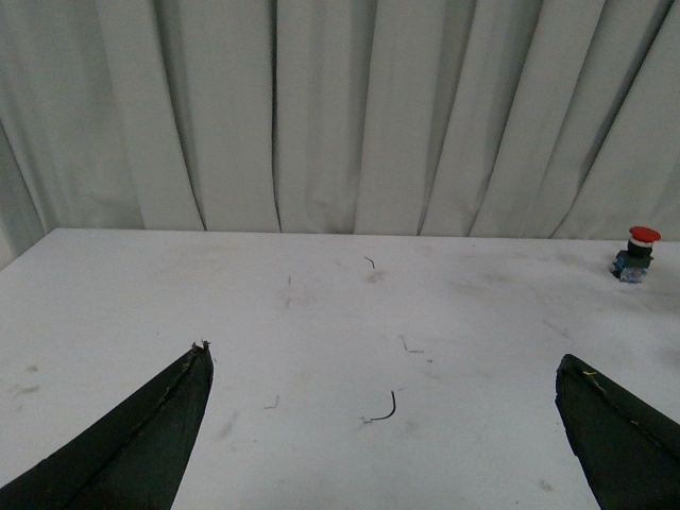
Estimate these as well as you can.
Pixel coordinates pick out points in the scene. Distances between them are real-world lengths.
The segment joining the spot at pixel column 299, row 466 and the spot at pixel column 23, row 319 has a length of 15.4 inches.
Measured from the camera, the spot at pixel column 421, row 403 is 16.3 inches away.
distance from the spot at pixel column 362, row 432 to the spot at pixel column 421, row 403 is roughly 2.7 inches
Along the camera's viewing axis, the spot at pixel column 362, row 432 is 15.0 inches out.
